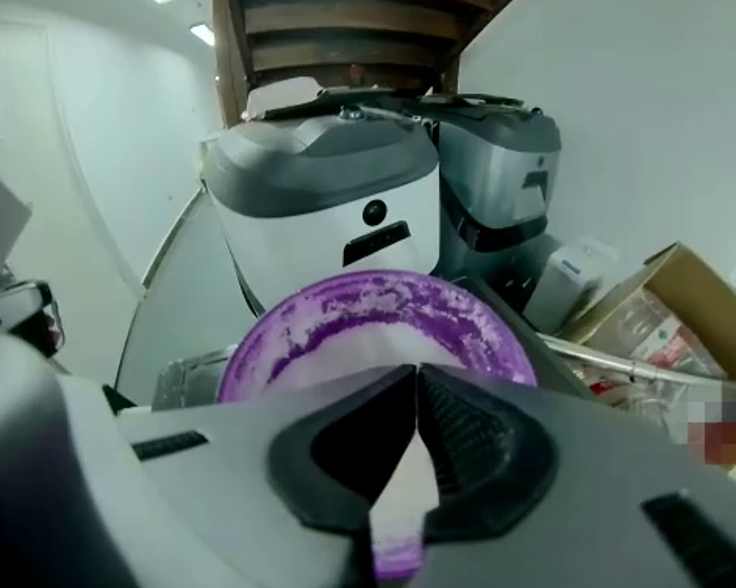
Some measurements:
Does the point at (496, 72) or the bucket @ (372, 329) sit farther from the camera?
The point at (496, 72).
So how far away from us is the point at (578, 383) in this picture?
22.5 cm.
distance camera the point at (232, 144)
37.2 cm.
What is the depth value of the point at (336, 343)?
20.4 cm.
